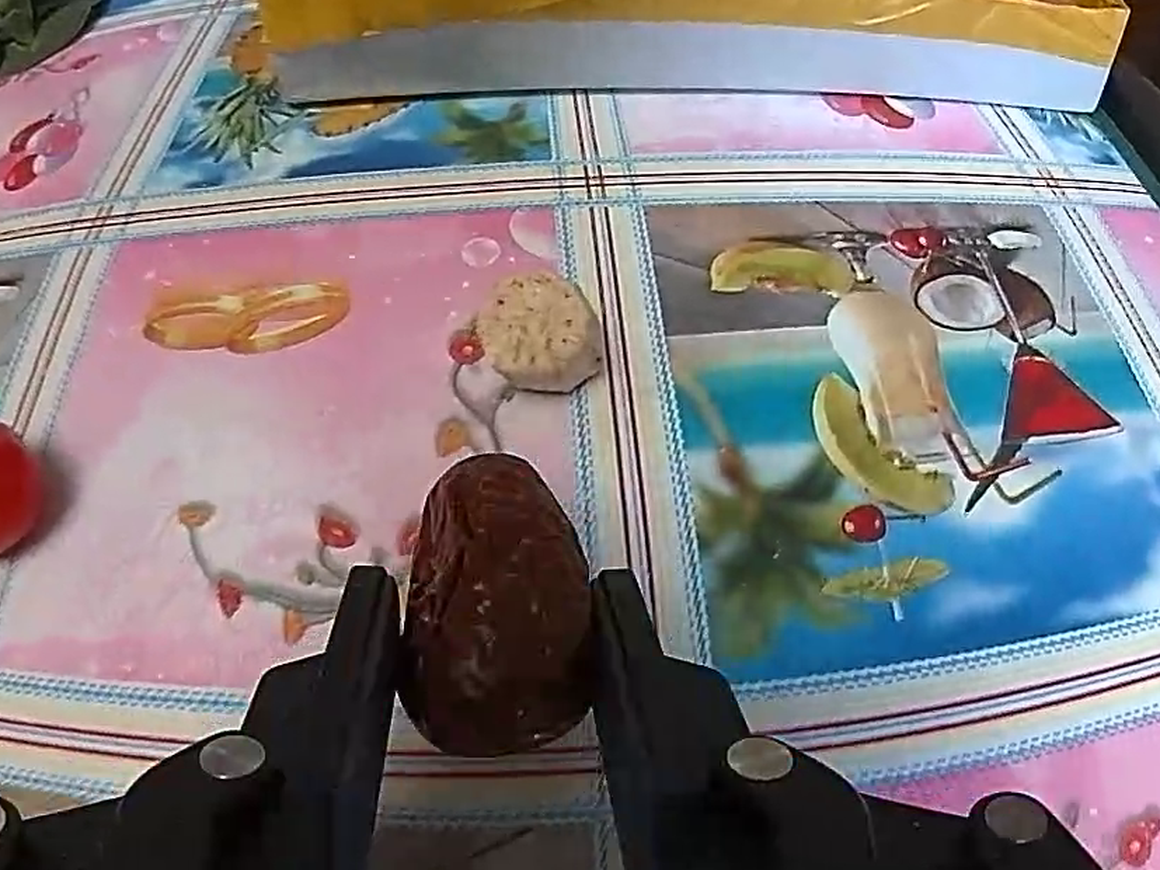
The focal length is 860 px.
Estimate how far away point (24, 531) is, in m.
0.164
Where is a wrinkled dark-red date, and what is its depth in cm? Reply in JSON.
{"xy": [498, 605], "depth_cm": 10.6}
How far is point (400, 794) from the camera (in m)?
0.133
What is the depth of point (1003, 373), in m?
0.176
